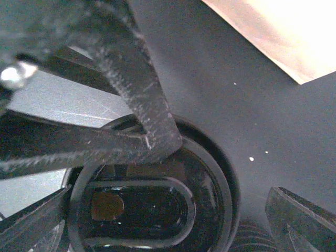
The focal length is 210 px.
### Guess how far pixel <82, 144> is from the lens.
2.5 in

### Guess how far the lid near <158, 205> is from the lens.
3.8 in

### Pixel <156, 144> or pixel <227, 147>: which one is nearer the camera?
pixel <156, 144>

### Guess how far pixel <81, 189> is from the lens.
3.4 in

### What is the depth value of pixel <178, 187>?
3.5 in

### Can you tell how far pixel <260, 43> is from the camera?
7.9 in

